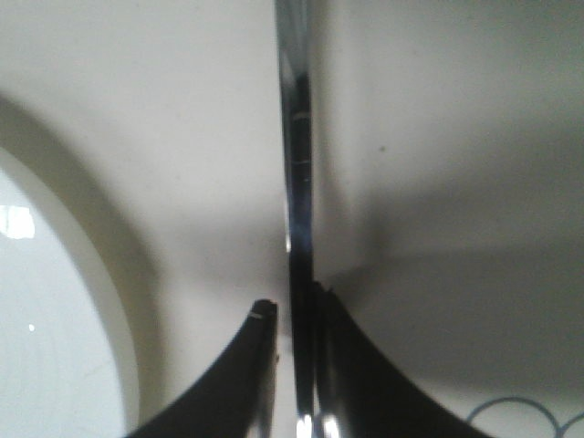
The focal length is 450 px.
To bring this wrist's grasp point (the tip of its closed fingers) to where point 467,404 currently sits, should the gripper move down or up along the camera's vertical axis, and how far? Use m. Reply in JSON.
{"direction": "down", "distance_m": 0.023}

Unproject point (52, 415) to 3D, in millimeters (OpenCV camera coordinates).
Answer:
(-86, 75, 164)

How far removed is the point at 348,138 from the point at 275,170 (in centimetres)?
2.3

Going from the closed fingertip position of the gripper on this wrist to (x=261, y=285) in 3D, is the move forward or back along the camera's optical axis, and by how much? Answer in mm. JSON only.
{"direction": "forward", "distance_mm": 19}

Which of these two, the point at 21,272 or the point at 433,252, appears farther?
the point at 21,272

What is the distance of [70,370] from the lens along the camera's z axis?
0.157 m

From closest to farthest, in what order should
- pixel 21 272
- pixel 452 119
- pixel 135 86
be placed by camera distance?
pixel 452 119
pixel 135 86
pixel 21 272

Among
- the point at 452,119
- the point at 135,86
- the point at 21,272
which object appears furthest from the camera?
the point at 21,272

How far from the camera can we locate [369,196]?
12.2 cm

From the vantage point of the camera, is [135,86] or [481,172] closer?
[481,172]

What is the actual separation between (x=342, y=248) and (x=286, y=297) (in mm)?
23

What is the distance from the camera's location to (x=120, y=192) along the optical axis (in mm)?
142

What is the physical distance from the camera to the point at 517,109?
10.9 cm

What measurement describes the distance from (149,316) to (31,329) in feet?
0.150

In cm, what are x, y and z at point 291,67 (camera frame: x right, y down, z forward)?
(0.1, -3.7, 11.7)

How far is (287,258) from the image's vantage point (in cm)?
13.2

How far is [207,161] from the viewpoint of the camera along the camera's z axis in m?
0.133

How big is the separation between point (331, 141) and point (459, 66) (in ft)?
0.119

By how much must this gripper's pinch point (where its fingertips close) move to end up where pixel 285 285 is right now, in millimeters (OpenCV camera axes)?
(-4, -9, 17)

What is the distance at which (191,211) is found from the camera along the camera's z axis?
13.7 centimetres

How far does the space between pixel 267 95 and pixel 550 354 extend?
0.101 metres

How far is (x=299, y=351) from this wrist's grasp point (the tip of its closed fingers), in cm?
1.4

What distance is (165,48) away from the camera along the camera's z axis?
5.08 inches

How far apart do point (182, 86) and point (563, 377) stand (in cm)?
13.0

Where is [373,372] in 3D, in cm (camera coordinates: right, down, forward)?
(1.5, 2.9, 7.8)

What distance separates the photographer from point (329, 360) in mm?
90

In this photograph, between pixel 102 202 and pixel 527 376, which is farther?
pixel 102 202
